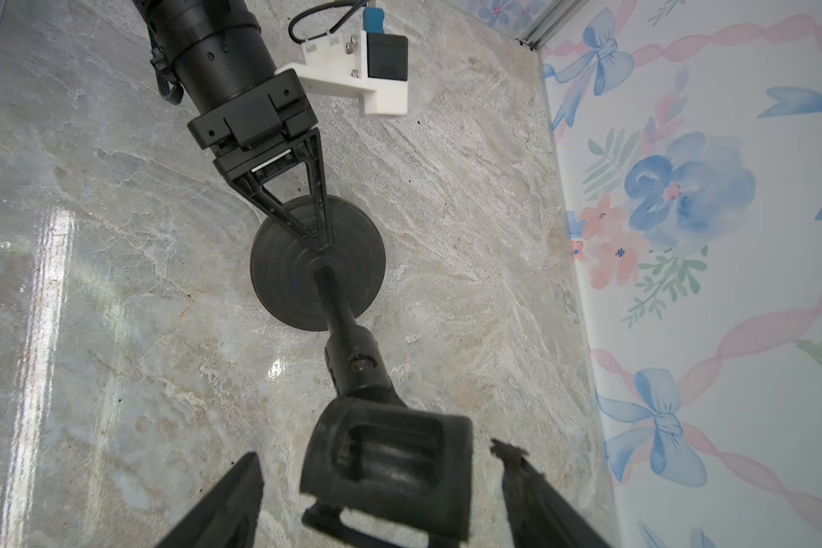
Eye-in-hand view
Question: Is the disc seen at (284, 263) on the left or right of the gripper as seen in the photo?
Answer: left

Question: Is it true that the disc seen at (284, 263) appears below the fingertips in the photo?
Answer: no

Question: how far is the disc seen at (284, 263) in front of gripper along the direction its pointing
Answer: 169 mm

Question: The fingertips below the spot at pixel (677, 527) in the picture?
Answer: no

